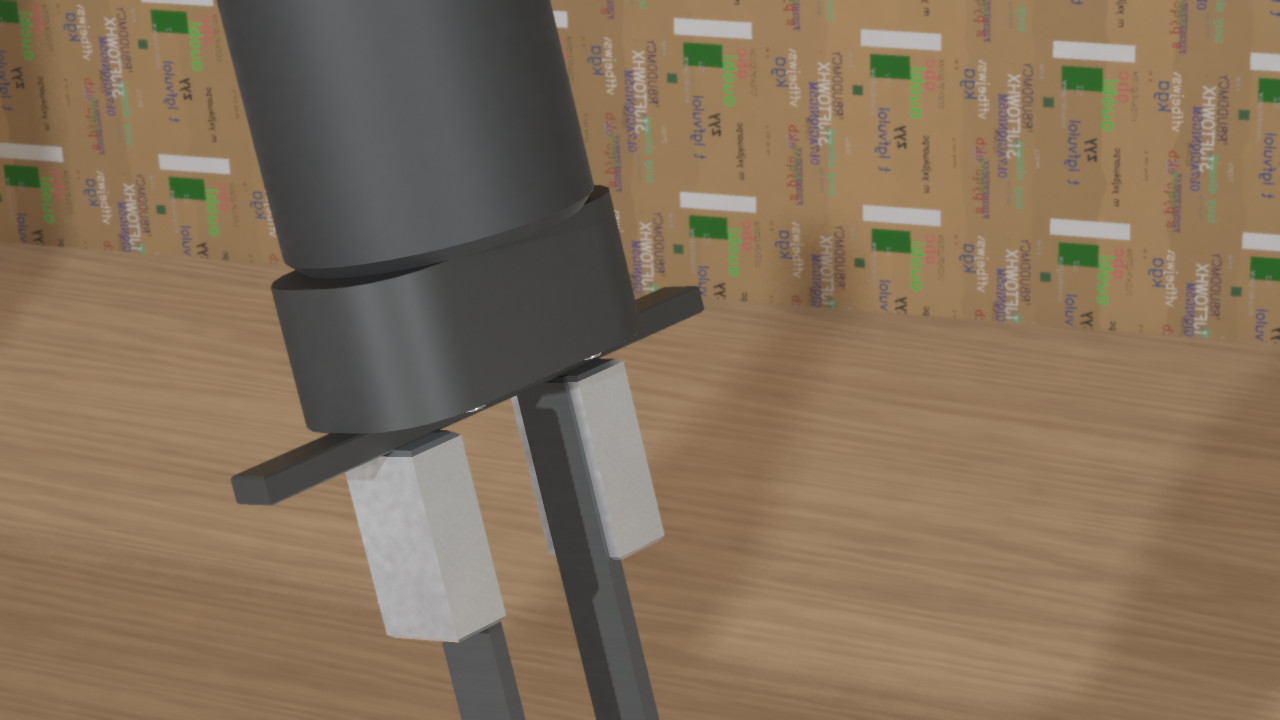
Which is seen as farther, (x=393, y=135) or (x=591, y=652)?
(x=591, y=652)

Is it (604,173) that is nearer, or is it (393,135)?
(393,135)

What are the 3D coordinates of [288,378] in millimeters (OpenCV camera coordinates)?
(-306, 16, 3047)

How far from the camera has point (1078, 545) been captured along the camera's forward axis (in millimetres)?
2741

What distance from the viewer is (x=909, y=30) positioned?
2.99 metres

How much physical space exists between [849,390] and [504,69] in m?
2.31

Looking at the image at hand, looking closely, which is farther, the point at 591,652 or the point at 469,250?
the point at 591,652

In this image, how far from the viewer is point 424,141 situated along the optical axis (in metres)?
0.68

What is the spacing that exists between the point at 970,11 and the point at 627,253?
0.40m

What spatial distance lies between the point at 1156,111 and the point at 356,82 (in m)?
2.34

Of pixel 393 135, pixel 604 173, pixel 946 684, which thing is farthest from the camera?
pixel 604 173

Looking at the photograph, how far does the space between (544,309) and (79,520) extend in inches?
85.68

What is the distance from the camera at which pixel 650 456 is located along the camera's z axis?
9.502 ft

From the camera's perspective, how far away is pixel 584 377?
28.83 inches

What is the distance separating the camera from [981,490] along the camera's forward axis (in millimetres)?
2824

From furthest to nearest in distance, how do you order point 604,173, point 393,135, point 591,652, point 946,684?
1. point 604,173
2. point 946,684
3. point 591,652
4. point 393,135

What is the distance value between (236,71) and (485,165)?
57 millimetres

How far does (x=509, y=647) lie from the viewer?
2.64 meters

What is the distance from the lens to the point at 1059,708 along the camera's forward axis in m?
2.54

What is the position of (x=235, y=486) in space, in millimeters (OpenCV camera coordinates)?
(-79, 25, 687)

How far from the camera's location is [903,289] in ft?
10.18

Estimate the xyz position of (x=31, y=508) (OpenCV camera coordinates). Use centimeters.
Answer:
(-49.7, 12.1, 285.7)

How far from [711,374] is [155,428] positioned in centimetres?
47.8
